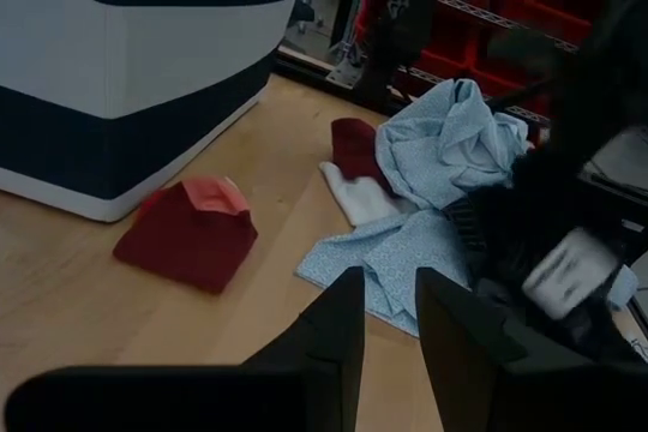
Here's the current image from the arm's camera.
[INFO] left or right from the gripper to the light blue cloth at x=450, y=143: right
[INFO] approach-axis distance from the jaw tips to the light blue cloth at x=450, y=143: 35 cm
